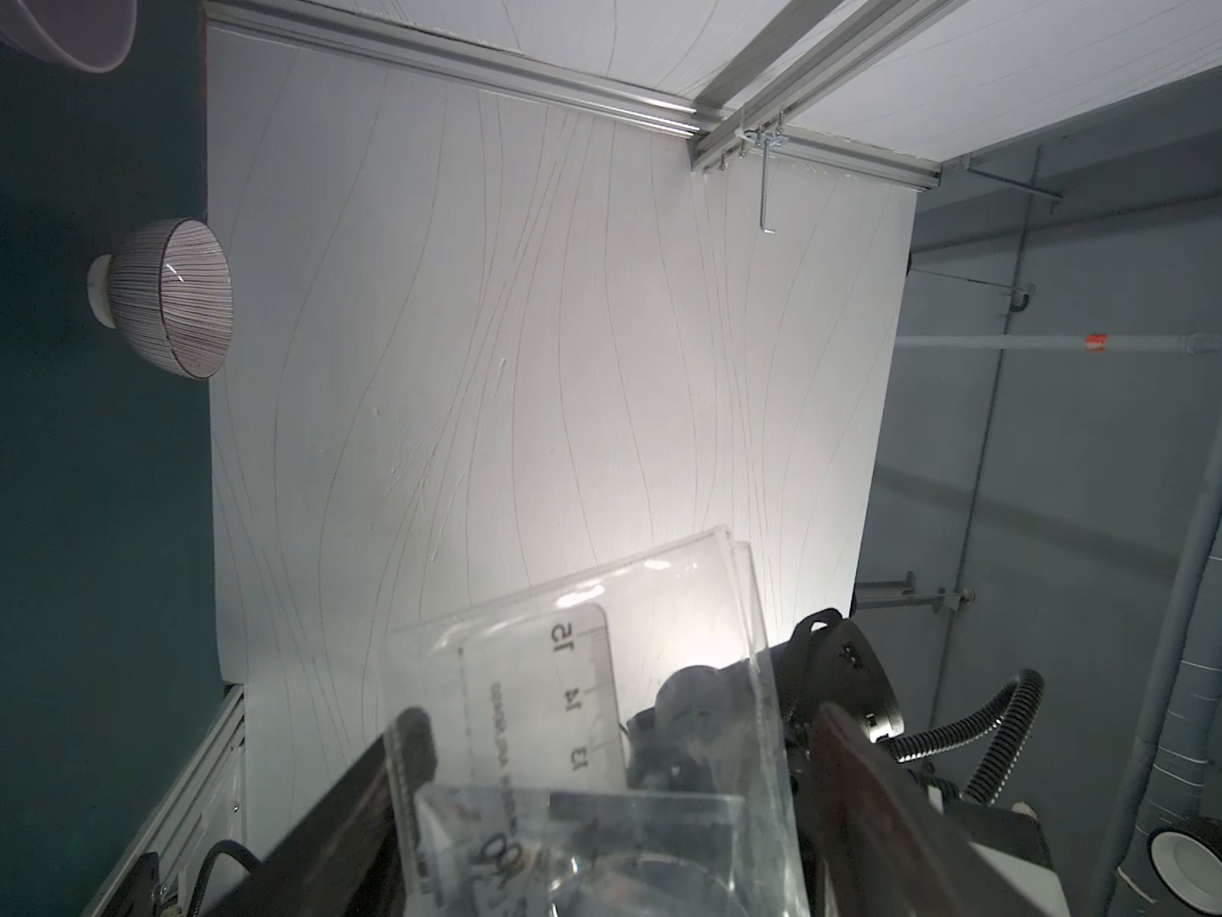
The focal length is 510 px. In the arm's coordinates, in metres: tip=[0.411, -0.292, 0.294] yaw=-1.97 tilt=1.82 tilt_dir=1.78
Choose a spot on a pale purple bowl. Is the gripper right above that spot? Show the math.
Pale purple bowl: pixel (75, 33)
Spot straight below the gripper: left of the picture
Gap right in the picture ≈ -0.211 m, after correcting for the viewing angle (in raw pixels, the point is right of the landing spot)
Gap up in the picture ≈ -0.266 m
Picture right, in the arm's axes = (cos(yaw), sin(yaw)) = (cos(-1.97), sin(-1.97)) = (-0.389, -0.921)
Picture up, in the arm's axes = (-sin(yaw), cos(yaw)) = (0.921, -0.389)
Move = gap right · picture right + gap up · picture up = -0.211 · (-0.389, -0.921) + (-0.266) · (0.921, -0.389) = (-0.163, 0.298) m
Goal = tip + move = (0.411, -0.292) + (-0.163, 0.298) = (0.248, 0.006) m
Distance to move = √((-0.163)² + 0.298²) = 0.340 m
Lined up (within 0.02 m)? 0.340 ≥ 0.02, so no
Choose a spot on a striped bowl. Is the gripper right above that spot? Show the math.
Striped bowl: pixel (162, 284)
Spot straight below the gripper: left of the picture
Gap right in the picture ≈ -0.302 m, after correcting for the viewing angle (in raw pixels, the point is right of the landing spot)
Gap up in the picture ≈ -0.177 m
Picture right, in the arm's axes = (cos(yaw), sin(yaw)) = (cos(-1.97), sin(-1.97)) = (-0.389, -0.921)
Picture up, in the arm's axes = (-sin(yaw), cos(yaw)) = (0.921, -0.389)
Move = gap right · picture right + gap up · picture up = -0.302 · (-0.389, -0.921) + (-0.177) · (0.921, -0.389) = (-0.046, 0.347) m
Goal = tip + move = (0.411, -0.292) + (-0.046, 0.347) = (0.365, 0.055) m
Distance to move = √((-0.046)² + 0.347²) = 0.350 m
Lined up (within 0.02 m)? 0.350 ≥ 0.02, so no
